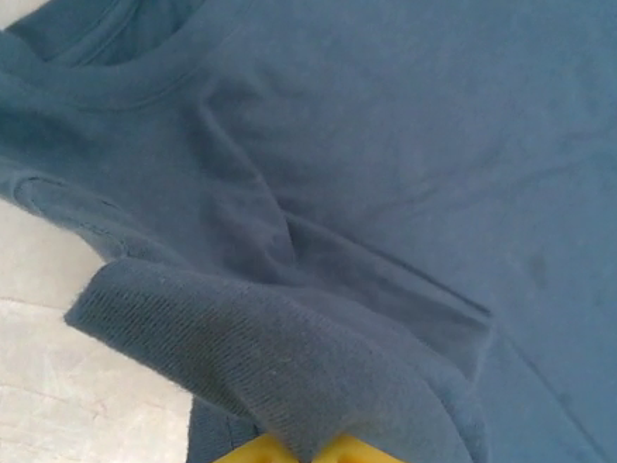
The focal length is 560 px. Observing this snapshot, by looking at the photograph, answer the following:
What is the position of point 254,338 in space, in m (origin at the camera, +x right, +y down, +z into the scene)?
(-0.008, 0.016, 0.084)

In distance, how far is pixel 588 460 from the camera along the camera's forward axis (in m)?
0.304

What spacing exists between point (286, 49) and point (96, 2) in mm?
88

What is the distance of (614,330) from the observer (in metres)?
0.314

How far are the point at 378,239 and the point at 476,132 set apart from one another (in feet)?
0.266

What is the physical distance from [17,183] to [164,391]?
11.0 cm

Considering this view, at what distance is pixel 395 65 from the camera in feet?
0.947

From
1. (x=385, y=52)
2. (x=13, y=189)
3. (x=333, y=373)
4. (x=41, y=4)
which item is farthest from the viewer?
(x=385, y=52)

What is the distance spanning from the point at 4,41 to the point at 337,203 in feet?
0.535

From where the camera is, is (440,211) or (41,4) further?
(440,211)

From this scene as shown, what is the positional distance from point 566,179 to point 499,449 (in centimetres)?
15.3

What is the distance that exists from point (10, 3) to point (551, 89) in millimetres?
275

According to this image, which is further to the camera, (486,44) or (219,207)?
(486,44)

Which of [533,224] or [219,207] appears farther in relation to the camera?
[533,224]

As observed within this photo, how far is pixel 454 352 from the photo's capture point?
0.929ft

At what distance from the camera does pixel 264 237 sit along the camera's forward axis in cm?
25.6

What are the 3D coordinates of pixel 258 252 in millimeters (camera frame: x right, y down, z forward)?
(-23, 10, 253)

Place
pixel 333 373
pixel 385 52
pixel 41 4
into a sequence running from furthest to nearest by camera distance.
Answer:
pixel 385 52 → pixel 41 4 → pixel 333 373

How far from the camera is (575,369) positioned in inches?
12.04

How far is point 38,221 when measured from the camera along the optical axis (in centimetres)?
24.1

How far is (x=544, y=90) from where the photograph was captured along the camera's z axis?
12.24 inches

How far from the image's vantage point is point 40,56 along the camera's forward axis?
9.59 inches

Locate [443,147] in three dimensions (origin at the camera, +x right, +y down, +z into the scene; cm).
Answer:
(7.0, -4.4, 29.3)
